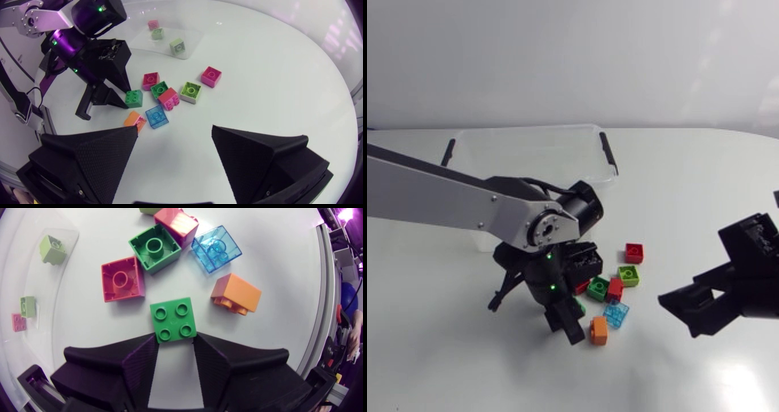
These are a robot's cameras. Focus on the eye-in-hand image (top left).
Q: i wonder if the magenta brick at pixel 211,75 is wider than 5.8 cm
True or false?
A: False.
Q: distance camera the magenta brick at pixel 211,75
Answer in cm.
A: Approx. 25.8 cm.
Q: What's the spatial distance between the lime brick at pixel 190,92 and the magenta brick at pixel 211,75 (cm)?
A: Approx. 5.7 cm.
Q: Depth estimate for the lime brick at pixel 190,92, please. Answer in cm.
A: Approx. 24.8 cm.
